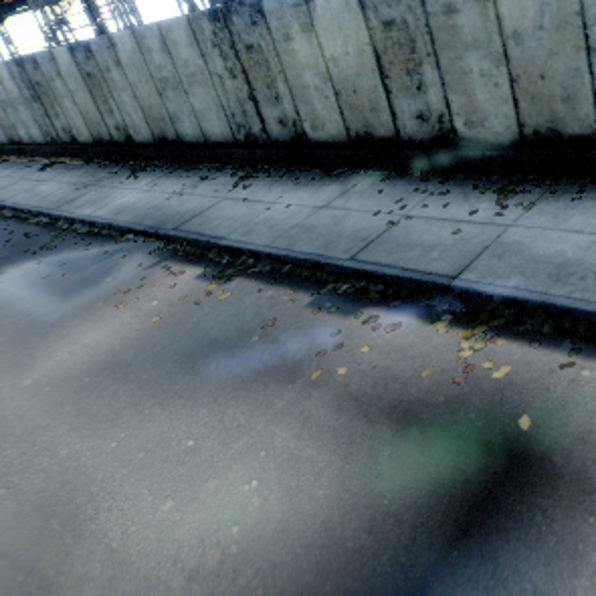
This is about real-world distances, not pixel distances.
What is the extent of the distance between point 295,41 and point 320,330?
19.9 feet

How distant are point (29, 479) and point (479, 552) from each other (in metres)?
5.06

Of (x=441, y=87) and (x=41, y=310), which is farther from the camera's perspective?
(x=41, y=310)

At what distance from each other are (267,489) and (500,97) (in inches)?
252

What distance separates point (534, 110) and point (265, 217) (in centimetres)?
503

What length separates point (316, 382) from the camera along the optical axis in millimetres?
7254

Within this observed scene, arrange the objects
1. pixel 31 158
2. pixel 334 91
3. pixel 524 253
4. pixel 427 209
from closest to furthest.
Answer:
pixel 524 253, pixel 427 209, pixel 334 91, pixel 31 158

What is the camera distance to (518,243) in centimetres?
786

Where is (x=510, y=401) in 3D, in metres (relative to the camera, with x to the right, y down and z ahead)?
(1.99, 0.95, 5.93)

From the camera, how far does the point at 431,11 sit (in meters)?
9.07

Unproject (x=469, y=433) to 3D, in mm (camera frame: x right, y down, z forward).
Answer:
(1564, 1199, 5790)

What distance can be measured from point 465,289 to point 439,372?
4.29ft

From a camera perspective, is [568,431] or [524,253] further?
[524,253]

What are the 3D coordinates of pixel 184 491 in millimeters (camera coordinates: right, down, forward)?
(-1027, 1809, 6541)

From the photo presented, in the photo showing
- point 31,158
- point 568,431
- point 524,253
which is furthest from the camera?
point 31,158

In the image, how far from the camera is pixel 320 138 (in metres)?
12.5

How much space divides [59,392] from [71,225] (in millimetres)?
7735

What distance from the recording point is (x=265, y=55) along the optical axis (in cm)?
1231

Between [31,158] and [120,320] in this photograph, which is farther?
[31,158]

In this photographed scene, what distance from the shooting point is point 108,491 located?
6.96m

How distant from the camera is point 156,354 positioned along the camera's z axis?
9071 mm

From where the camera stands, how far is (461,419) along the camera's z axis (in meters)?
5.97

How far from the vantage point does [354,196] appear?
11.1m
